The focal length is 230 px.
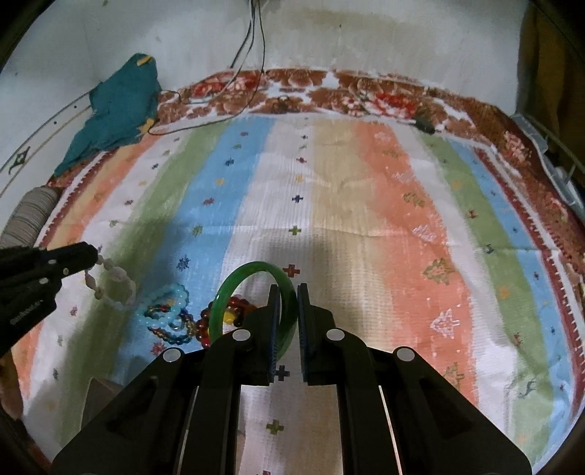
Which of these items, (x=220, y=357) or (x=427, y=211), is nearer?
(x=220, y=357)

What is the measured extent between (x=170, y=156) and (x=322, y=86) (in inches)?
21.59

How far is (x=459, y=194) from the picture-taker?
34.8cm

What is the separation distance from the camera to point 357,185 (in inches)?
13.88

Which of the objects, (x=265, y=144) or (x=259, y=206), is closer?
(x=259, y=206)

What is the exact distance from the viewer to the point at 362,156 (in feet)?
1.35

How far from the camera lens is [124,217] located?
1.077 ft

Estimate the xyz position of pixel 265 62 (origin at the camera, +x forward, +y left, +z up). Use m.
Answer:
(0.676, 0.103, 0.687)

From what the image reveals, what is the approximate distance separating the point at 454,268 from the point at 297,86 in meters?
0.73

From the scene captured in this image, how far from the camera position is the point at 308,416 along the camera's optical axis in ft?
0.52

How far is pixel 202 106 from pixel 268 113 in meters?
0.26

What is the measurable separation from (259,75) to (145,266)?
31.23 inches

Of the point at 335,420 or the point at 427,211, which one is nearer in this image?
the point at 335,420

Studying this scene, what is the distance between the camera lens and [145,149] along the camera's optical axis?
493 millimetres

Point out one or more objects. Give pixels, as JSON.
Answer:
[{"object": "green bangle", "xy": [238, 278]}, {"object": "light blue bead bracelet", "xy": [168, 311]}, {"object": "white bead bracelet", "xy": [113, 277]}]

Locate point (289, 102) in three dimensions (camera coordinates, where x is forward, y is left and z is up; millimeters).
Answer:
(602, 9, 420)

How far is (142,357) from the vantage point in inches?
7.46

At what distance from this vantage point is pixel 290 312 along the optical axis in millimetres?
113
